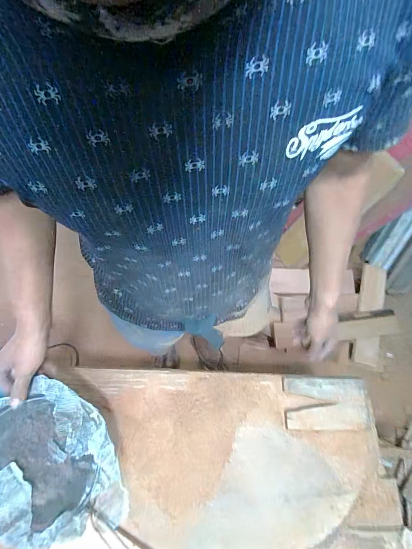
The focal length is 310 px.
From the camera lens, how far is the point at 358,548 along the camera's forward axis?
661mm

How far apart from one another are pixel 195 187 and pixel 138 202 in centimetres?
4.8

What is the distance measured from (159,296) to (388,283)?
4.424 feet

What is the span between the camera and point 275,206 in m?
0.286

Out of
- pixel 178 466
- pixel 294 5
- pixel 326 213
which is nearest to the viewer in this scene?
pixel 294 5

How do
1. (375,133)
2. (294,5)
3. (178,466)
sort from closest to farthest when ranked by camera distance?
1. (294,5)
2. (375,133)
3. (178,466)

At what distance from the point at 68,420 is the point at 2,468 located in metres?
0.119

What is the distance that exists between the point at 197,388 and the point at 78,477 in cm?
31.6

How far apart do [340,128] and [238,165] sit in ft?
0.281

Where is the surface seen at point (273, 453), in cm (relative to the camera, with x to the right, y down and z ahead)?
(16.0, 42.2, 71.9)

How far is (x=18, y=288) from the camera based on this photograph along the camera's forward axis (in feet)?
1.541

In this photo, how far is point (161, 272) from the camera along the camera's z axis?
34.6 cm

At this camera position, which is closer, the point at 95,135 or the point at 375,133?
the point at 95,135

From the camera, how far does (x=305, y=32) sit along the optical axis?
18.0 centimetres

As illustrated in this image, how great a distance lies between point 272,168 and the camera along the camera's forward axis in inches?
9.55

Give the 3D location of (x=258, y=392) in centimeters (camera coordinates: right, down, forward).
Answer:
(13.2, 29.6, 76.8)

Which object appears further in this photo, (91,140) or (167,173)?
(167,173)

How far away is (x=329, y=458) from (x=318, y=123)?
0.752m

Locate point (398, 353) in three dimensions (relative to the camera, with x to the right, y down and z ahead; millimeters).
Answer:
(879, 362, 1391)

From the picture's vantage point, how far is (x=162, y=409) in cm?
72.8

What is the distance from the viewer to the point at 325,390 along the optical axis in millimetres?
761

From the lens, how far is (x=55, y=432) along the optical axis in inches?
21.03

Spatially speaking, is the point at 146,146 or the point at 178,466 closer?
the point at 146,146
